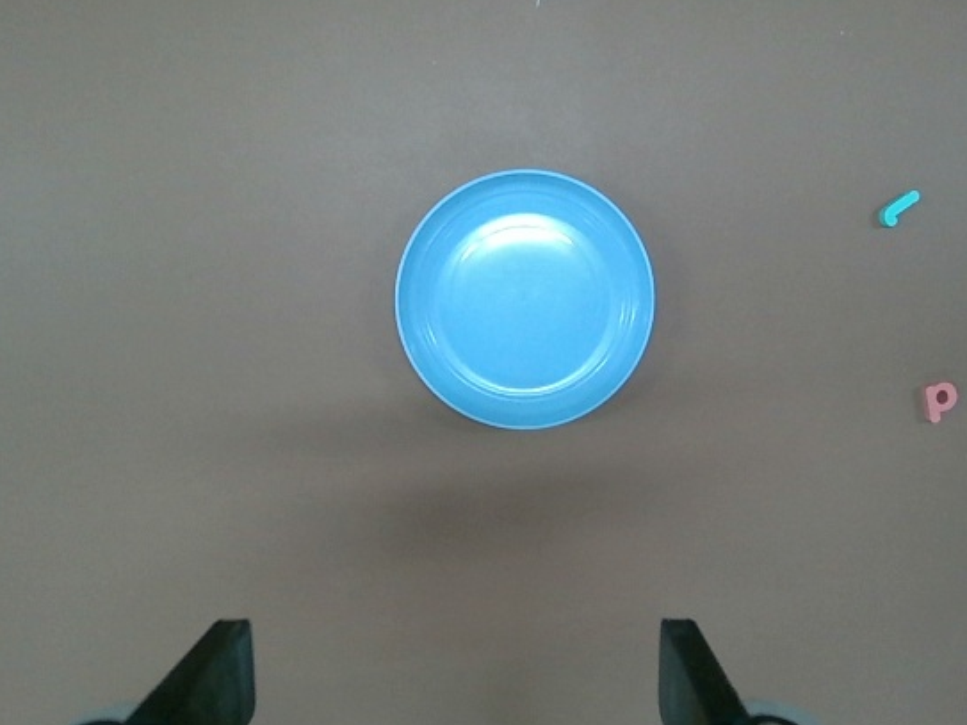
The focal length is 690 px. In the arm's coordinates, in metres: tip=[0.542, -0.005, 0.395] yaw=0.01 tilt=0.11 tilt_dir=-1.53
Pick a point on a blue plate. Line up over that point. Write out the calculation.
Blue plate: pixel (526, 284)
Going straight down, the gripper lands at: (487, 356)
Error right in the image ≈ 0.032 m
Error up in the image ≈ 0.056 m
Image right, in the arm's axes = (cos(yaw), sin(yaw)) = (cos(0.01), sin(0.01)) = (1.000, 0.010)
Image up, in the arm's axes = (-sin(yaw), cos(yaw)) = (-0.010, 1.000)
Move = error right × image right + error up × image up = 0.032 × (1.000, 0.010) + 0.056 × (-0.010, 1.000) = (0.031, 0.056) m
Target = tip + move = (0.542, -0.005) + (0.031, 0.056) = (0.573, 0.051) m
Length of the move = √(0.031² + 0.056²) = 0.064 m
Lined up already (within 0.02 m)? 0.064 ≥ 0.02, so no
